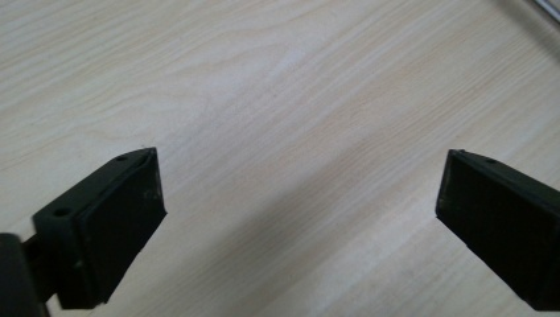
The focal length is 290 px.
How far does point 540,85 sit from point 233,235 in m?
0.214

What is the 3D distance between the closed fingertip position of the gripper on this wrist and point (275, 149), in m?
0.056

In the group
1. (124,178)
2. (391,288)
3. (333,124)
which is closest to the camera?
(124,178)

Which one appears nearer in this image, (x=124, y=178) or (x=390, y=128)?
(x=124, y=178)

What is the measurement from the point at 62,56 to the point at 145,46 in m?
0.049

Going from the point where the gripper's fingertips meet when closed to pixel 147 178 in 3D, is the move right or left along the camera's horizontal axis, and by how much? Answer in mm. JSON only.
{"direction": "left", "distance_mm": 48}

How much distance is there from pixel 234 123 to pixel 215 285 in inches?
3.51

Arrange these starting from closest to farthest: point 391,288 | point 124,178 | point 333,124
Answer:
point 124,178 < point 391,288 < point 333,124

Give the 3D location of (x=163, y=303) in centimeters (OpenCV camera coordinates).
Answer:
(-5.8, 7.3, 14.3)

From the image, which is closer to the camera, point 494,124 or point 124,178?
point 124,178

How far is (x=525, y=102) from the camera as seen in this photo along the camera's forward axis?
0.179m

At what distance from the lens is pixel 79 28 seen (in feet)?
0.574

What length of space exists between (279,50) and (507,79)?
5.85 inches

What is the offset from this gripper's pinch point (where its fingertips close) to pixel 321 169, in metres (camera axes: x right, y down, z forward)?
(0.014, 0.000, 0.053)

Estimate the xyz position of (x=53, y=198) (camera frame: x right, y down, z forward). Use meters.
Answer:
(-0.121, 0.022, 0.152)

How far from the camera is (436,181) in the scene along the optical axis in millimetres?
167

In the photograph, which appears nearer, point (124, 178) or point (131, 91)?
point (124, 178)

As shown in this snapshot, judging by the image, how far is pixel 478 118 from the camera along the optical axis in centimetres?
17.6

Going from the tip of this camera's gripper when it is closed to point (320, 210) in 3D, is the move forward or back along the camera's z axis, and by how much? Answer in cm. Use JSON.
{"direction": "forward", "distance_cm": 4.7}

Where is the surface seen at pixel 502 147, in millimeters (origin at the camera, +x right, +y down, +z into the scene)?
(136, -6, 172)

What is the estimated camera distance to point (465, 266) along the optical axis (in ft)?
0.512

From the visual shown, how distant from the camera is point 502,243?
0.072 m

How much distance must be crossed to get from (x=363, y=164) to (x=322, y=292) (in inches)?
2.91

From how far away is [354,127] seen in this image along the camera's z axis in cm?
17.3

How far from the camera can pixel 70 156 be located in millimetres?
158

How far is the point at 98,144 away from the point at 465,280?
21.7cm

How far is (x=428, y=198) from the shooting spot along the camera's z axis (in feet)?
0.539
